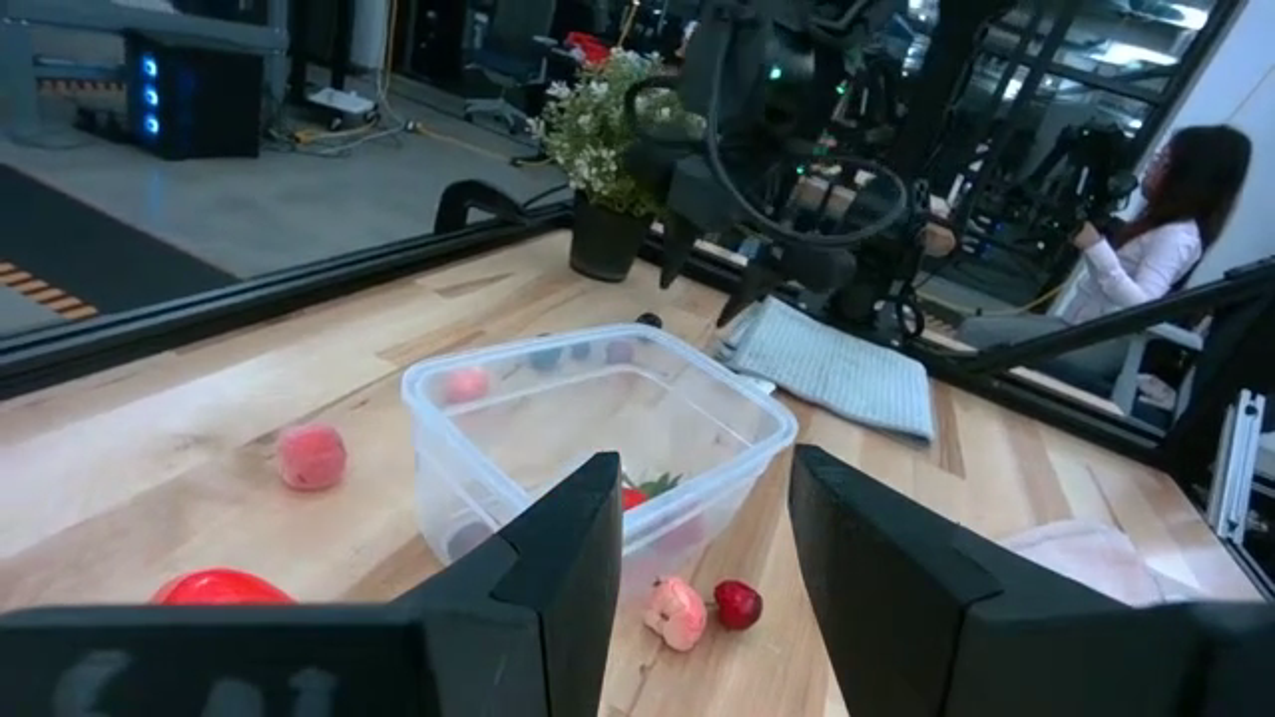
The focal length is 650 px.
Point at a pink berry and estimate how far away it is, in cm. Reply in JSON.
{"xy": [311, 447], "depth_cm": 30.2}
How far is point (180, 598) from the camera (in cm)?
19.2
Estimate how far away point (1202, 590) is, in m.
0.479
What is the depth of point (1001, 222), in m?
3.199
